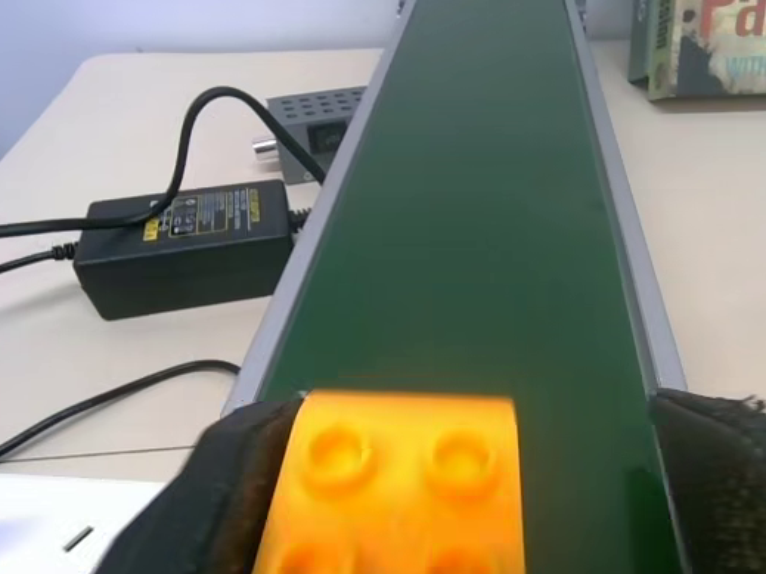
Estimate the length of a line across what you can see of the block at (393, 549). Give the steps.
Real size ≈ 3.3 cm
Edges: (259, 549), (523, 549)
Size in the image = 523 - 259 = 264 px
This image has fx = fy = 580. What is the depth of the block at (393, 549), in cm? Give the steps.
Depth = focal length * real size / size in the image = 580 * 3.3 / 264 = 7.2 cm
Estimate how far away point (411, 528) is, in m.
0.074
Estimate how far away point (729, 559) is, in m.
0.076
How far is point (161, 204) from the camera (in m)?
0.251
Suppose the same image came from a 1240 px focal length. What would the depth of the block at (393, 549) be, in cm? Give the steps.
Depth = focal length * real size / size in the image = 1240 * 3.3 / 264 = 15.5 cm
